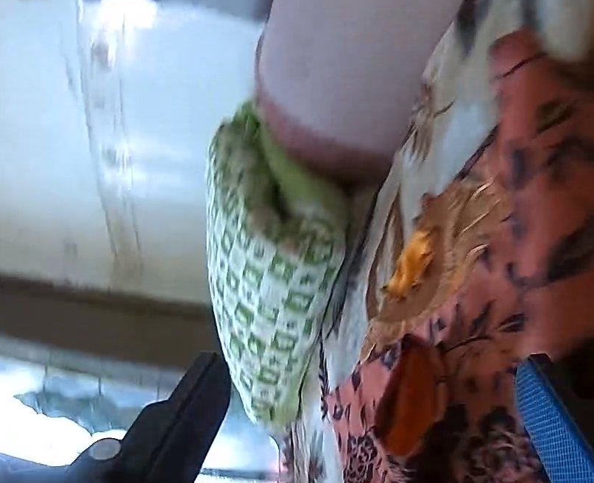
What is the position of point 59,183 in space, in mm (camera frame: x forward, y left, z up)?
(1145, 673, 155)

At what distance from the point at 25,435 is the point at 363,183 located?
127.5 cm

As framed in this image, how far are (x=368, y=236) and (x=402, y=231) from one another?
12.4 cm

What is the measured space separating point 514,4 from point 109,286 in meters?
1.431

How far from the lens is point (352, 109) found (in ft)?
1.751

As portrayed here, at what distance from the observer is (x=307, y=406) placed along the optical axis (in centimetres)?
78.1

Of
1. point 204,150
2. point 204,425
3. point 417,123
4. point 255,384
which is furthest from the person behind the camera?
point 204,150

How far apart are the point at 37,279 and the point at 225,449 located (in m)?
0.851

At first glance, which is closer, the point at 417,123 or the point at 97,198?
the point at 417,123

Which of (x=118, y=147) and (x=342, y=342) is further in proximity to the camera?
(x=118, y=147)

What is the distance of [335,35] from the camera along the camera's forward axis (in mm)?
478

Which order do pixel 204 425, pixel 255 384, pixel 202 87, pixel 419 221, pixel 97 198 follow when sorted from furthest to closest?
pixel 97 198
pixel 202 87
pixel 255 384
pixel 419 221
pixel 204 425

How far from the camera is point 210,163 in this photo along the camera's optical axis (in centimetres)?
79.4

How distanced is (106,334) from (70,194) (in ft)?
1.507

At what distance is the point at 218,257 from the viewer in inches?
27.73

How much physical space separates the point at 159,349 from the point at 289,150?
0.941 meters

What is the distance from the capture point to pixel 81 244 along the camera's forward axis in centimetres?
135.2

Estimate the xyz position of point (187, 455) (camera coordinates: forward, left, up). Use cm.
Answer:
(8.6, 2.4, -4.4)

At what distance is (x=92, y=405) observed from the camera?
3.983 ft

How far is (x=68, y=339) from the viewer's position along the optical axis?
130.7 centimetres

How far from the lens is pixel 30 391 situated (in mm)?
1193

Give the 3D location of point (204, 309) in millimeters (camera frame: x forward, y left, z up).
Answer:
(1456, 307, -221)
